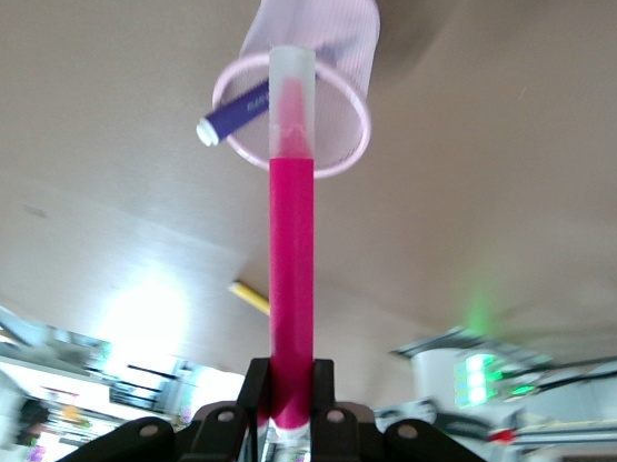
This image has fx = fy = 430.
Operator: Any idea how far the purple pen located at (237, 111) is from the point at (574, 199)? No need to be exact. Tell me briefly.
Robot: Roughly 32 cm.
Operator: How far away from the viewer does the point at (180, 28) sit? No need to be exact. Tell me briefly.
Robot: It's about 31 cm away.
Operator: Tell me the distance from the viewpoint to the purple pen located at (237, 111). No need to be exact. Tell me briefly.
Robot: Approximately 23 cm.
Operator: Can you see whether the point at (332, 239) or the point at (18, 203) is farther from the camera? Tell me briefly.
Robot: I think the point at (18, 203).
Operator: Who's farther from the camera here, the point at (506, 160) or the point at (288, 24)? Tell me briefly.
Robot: The point at (506, 160), I'd say.
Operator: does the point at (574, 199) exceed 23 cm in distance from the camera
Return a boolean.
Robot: True
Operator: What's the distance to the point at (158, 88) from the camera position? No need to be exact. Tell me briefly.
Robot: Its depth is about 37 cm.
